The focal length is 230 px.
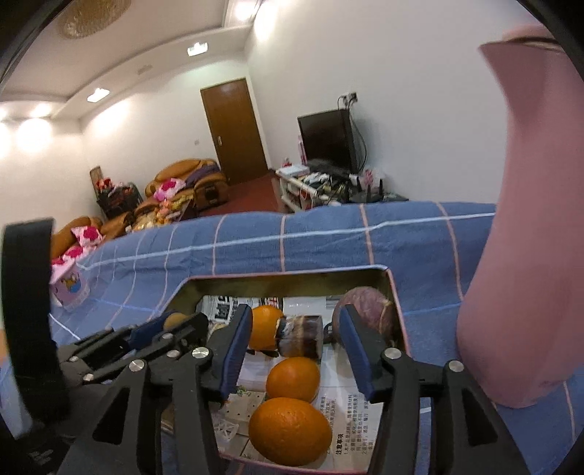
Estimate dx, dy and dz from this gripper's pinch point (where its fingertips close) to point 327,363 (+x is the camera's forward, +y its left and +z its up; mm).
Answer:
(30, -25, -50)

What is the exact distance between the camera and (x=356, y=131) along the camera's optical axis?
1.30 m

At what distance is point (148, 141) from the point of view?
317.3cm

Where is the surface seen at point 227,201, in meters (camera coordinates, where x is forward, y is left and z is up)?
(3.319, 1.027, 0.776)

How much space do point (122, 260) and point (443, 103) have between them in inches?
47.75

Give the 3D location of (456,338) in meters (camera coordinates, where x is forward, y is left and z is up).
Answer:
(0.140, -0.135, -0.072)

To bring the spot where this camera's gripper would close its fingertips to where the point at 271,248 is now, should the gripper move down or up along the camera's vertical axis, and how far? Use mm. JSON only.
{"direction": "up", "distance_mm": 40}

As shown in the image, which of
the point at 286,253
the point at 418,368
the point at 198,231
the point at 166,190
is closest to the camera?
the point at 418,368

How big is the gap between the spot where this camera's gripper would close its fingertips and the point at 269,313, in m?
0.05

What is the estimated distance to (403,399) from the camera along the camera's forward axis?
47 mm

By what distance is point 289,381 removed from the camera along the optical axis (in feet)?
0.41

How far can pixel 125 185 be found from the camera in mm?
3067

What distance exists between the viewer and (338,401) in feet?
0.42

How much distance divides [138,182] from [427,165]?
449.9cm

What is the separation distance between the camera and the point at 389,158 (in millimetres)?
1175

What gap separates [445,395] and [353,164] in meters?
1.48

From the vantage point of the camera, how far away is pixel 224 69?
3.06 meters

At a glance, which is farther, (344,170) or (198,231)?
(344,170)

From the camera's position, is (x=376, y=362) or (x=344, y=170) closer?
(x=376, y=362)

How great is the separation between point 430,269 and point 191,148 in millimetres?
4394

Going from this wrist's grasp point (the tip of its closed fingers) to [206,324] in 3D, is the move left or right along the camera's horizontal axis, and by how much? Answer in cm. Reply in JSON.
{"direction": "left", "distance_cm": 7.2}

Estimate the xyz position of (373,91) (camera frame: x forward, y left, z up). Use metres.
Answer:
(1.017, -0.471, 0.945)

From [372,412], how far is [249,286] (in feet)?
0.51

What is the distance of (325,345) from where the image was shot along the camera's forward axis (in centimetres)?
17.3

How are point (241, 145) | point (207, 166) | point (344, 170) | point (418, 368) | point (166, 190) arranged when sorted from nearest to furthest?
1. point (418, 368)
2. point (344, 170)
3. point (166, 190)
4. point (207, 166)
5. point (241, 145)

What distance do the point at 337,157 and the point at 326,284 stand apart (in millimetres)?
1476

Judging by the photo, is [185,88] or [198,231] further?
[185,88]
